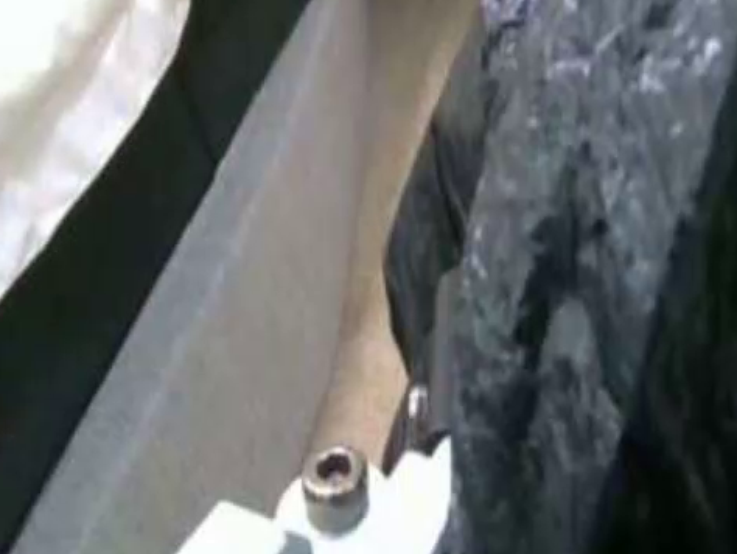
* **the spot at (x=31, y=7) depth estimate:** 0.366 m
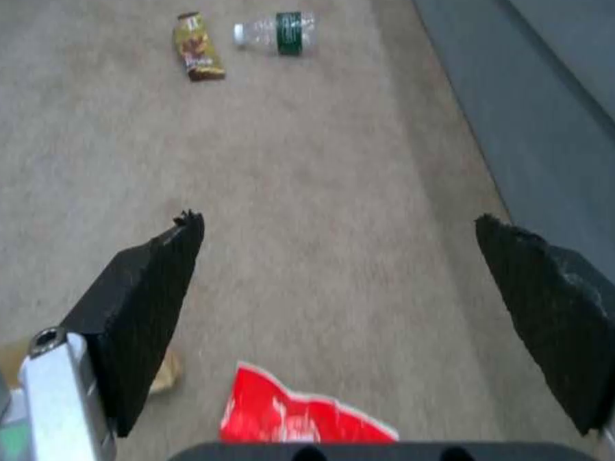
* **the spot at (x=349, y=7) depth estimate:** 0.888 m
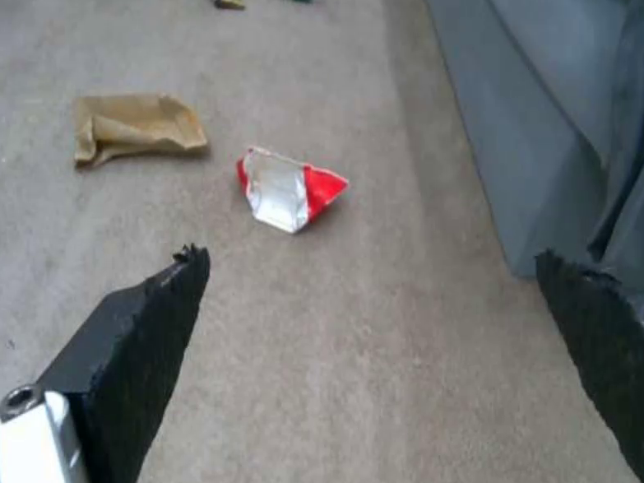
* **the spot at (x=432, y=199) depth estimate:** 0.623 m
